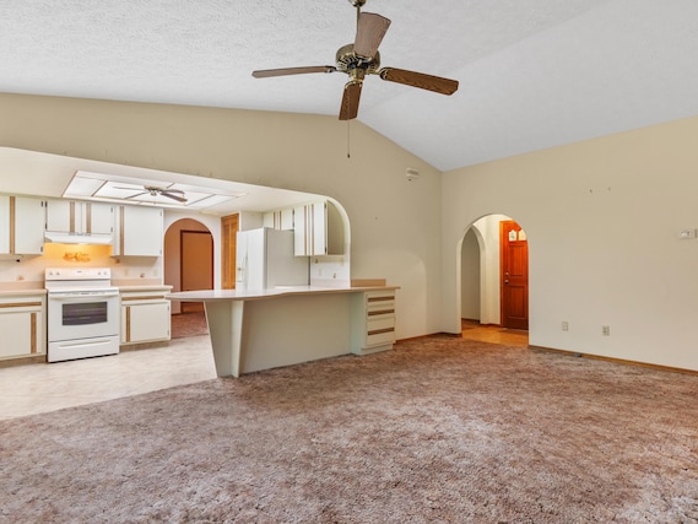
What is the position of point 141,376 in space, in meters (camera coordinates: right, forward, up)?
(-2.24, 4.21, -1.23)

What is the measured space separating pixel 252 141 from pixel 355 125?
172 cm

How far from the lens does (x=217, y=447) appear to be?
2.55 meters

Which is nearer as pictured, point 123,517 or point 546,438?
point 123,517

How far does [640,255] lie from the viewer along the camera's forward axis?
457 centimetres

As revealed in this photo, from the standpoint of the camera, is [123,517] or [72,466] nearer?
[123,517]

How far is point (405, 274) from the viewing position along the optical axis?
6.10 meters

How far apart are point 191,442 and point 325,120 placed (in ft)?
13.1

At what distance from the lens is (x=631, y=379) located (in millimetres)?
4051

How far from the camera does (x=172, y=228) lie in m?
9.38

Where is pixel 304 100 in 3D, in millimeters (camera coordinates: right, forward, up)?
(-488, 4305, 1784)

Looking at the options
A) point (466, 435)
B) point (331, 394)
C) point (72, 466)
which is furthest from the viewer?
point (331, 394)

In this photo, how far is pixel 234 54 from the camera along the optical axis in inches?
116

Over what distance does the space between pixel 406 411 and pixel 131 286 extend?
178 inches

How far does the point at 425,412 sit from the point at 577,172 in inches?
152

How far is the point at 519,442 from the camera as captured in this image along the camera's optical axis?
261cm

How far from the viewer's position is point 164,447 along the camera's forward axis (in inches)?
100

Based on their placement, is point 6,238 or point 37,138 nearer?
point 37,138

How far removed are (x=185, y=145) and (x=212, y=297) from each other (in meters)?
1.54

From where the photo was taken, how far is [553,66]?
390 cm

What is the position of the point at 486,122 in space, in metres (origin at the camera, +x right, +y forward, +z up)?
(1.78, 5.09, 1.81)

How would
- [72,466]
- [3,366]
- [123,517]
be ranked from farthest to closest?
1. [3,366]
2. [72,466]
3. [123,517]

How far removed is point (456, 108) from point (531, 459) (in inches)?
159
